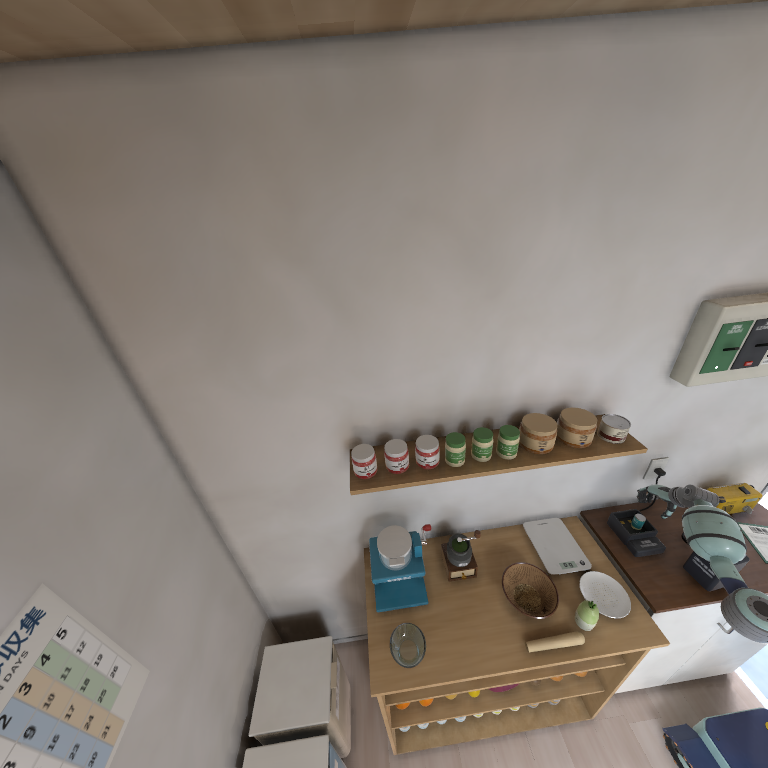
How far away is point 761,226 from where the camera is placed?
31.96 inches

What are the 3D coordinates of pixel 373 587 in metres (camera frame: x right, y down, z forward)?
(-0.040, 0.774, 1.182)

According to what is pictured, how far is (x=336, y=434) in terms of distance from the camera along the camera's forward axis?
1.01m

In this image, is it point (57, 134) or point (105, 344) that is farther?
point (105, 344)

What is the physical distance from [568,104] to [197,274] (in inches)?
34.90

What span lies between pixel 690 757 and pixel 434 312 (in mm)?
2005

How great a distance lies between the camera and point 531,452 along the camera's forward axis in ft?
3.14

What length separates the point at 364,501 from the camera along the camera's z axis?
1186mm

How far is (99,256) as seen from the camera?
0.69m

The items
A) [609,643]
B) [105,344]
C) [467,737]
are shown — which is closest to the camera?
[105,344]

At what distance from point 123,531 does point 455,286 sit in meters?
1.03

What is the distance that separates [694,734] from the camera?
127.2cm

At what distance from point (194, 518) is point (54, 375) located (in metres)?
0.62

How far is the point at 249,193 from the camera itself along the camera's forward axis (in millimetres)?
663

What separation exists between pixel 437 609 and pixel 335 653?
23.23 inches

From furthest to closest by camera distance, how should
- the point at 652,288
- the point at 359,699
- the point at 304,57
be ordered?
the point at 359,699, the point at 652,288, the point at 304,57

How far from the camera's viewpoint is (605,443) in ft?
3.17

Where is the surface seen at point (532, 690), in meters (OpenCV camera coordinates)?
(0.620, 1.280, 1.297)

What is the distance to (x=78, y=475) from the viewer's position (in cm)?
66.9

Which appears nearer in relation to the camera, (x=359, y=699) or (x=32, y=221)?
(x=32, y=221)

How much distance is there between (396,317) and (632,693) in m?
2.10

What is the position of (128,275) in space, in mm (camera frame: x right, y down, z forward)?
(-591, -251, 718)
